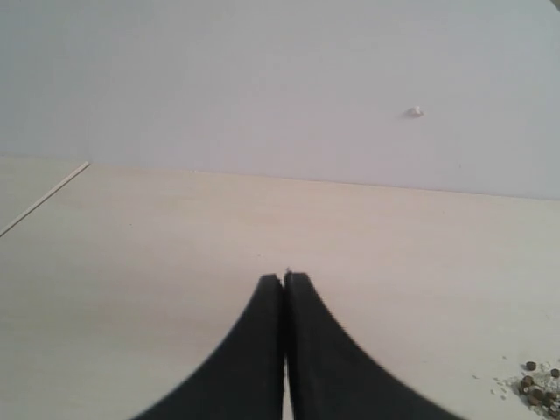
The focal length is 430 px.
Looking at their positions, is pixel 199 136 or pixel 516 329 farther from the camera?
pixel 199 136

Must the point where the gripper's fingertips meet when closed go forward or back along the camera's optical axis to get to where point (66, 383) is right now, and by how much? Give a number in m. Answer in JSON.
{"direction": "forward", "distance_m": 0.225}

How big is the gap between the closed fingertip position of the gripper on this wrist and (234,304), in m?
0.328

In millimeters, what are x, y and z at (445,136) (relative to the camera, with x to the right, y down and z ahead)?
(250, -80, 647)

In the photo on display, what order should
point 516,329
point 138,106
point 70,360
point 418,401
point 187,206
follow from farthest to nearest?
1. point 138,106
2. point 187,206
3. point 516,329
4. point 70,360
5. point 418,401

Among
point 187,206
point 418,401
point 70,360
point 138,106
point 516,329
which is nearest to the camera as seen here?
point 418,401

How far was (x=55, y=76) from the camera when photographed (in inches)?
25.54

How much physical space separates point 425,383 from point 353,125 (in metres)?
0.388

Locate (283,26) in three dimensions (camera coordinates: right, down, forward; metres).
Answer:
(0.007, -0.221, 0.583)

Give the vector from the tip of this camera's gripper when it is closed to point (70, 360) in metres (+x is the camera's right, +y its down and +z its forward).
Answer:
(-0.176, 0.111, 0.246)

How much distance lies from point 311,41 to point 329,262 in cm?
30.0

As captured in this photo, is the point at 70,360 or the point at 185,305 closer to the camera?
the point at 70,360

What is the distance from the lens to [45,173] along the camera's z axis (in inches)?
26.86

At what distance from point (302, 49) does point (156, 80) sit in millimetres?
219

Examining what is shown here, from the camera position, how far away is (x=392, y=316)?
0.429 metres

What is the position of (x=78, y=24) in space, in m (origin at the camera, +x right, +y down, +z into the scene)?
(-0.278, -0.231, 0.606)

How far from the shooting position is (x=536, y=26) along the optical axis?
1.827ft

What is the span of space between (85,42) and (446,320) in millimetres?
587

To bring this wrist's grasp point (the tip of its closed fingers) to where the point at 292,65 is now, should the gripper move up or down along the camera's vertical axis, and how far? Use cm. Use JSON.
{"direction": "up", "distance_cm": 20.9}

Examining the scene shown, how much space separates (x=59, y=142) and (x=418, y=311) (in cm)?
60.0

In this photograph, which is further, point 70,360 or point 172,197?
point 172,197

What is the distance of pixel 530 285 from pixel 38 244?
1.855ft

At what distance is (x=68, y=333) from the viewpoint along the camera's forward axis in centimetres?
39.2

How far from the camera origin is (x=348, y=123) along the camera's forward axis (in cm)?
64.8

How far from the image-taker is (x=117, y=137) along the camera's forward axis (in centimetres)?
69.4

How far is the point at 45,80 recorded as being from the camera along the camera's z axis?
653 mm

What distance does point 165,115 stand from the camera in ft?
2.185
